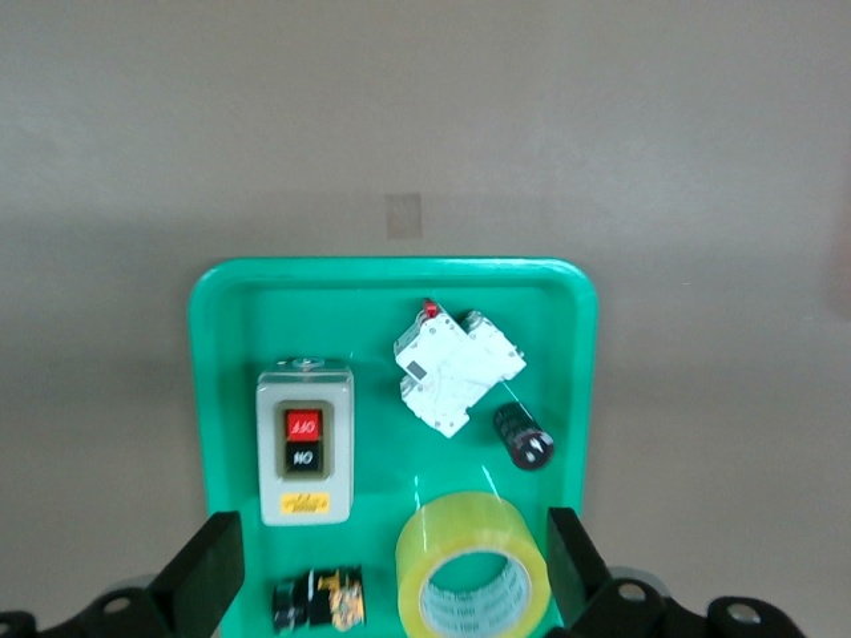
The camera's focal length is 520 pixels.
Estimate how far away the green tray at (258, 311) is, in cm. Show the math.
Physical size ≈ 26.4 cm
Edge pixels: (201, 447), (585, 447)
Apparent size = 585 - 201 = 384 px
Depth = focal length · physical size / apparent size = 520 · 26.4 / 384 = 35.8 cm
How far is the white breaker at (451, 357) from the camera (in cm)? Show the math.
Physical size ≈ 7.6 cm
Edge pixels: (406, 403), (489, 320)
Apparent size = √((489 - 406)² + (403 - 320)²) = 117 px
Depth = focal length · physical size / apparent size = 520 · 7.6 / 117 = 33.8 cm
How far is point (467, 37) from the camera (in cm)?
32.4
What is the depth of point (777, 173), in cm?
37.0
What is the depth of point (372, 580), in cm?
41.0
